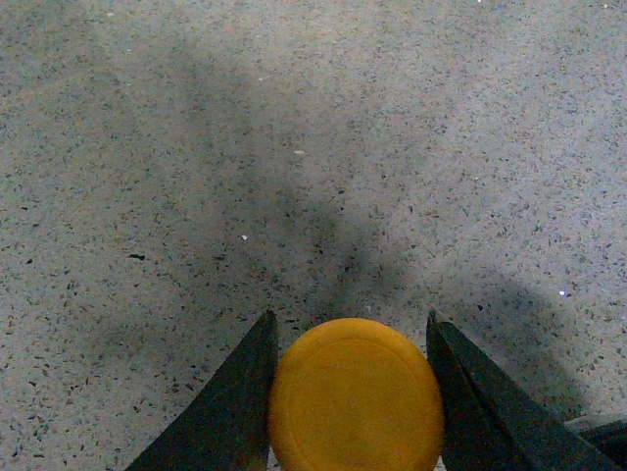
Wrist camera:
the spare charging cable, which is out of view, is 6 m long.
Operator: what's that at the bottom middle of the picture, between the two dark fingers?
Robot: a round orange thing, like a ball
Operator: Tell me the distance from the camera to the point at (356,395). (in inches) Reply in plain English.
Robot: That's 3.2 in.
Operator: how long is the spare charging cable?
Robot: the spare charging cable is 6 m long.
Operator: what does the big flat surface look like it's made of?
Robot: speckled stone or concrete
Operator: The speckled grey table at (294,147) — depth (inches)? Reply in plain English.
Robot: About 8.3 in from the camera.
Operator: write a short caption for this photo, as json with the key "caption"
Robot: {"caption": "a wrist camera view of a gripper over a speckled surface"}
